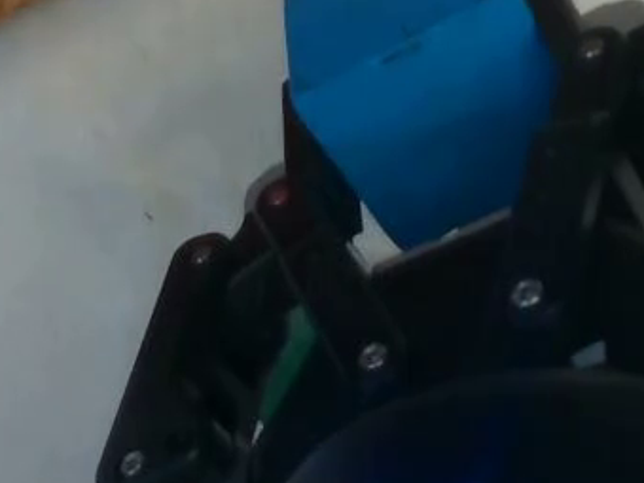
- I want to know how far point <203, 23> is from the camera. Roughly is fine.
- 42 cm
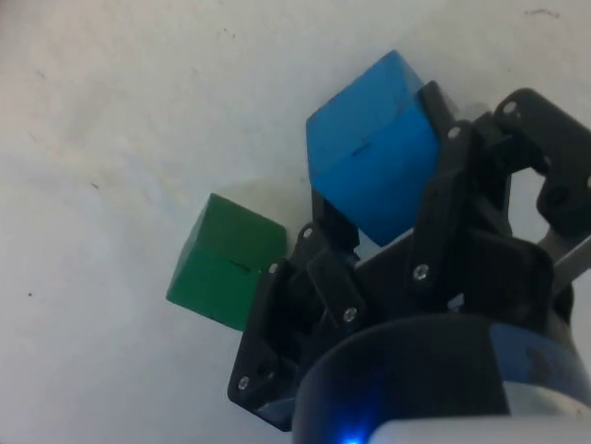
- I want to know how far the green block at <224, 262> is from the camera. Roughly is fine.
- 33 cm
